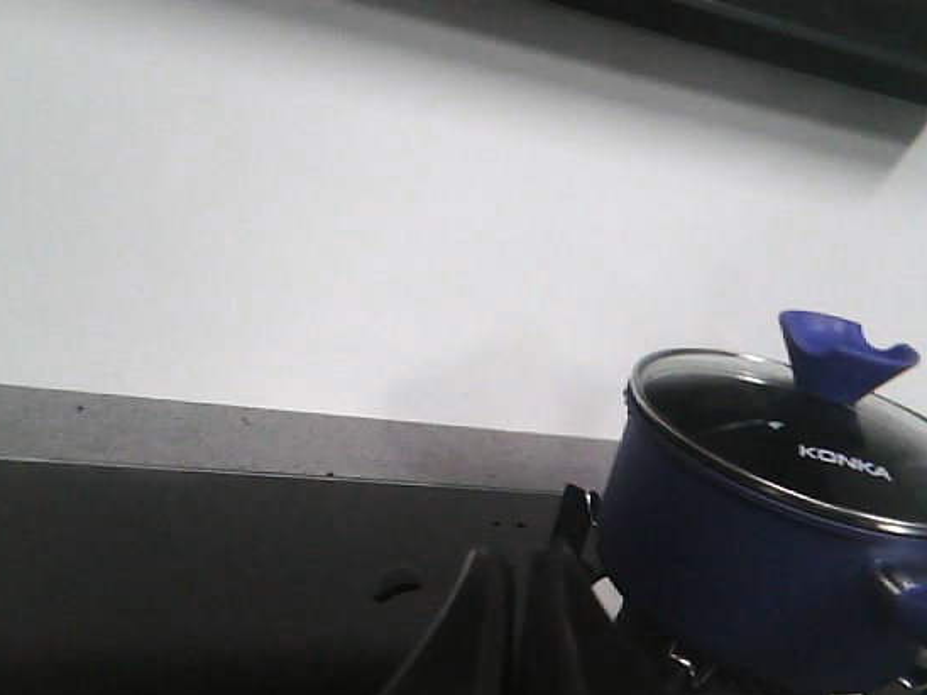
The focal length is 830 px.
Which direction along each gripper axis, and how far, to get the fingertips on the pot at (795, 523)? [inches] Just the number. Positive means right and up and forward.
[4.0, -3.4, 6.6]

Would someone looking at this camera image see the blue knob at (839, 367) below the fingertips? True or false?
False

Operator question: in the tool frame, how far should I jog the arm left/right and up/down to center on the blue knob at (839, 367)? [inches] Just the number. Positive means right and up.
[5.2, -1.8]

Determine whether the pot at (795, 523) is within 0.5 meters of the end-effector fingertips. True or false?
True

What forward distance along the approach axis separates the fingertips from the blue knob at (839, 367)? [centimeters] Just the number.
22.2

